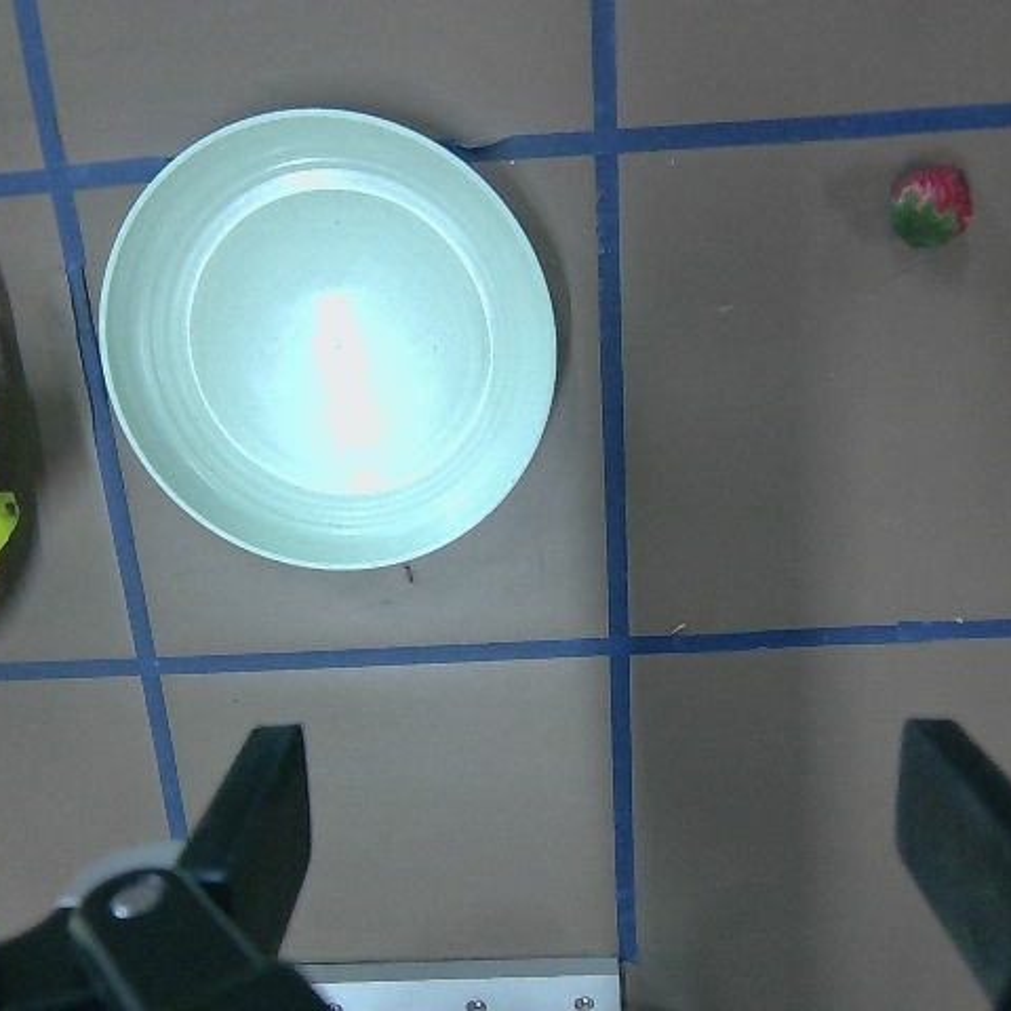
[request] The plate: how wide? Answer in a sentence.
[reply] To fit around the plate, the fingers should spread 19.6 cm.
[request] check: width of the small red strawberry near x=932, y=201 < 1.6 cm? Return a boolean.
[reply] false
[request] Estimate the distance between the camera and the small red strawberry near x=932, y=201. Answer in a sentence.
[reply] From where the picture was taken, the small red strawberry near x=932, y=201 is about 39.6 cm away.
